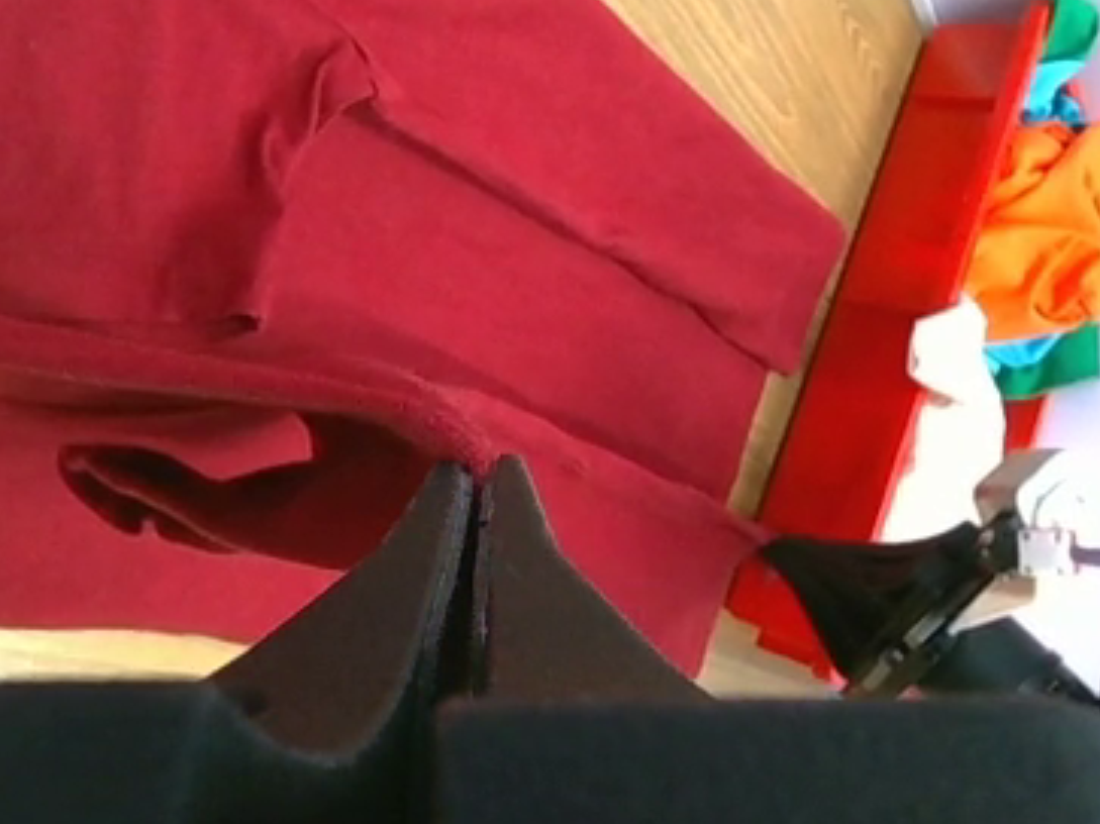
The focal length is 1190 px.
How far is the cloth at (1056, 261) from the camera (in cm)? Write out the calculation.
Real size ~ 13.3 cm
Endpoints: (1048, 334), (1072, 130)
Size in pixels = sqrt((1072 - 1048)**2 + (334 - 130)**2) = 205 px
Depth = focal length * real size / size in pixels = 1190 * 13.3 / 205 = 77.2 cm
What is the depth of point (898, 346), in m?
0.692
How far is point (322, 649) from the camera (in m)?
0.086
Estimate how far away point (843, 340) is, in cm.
71.7
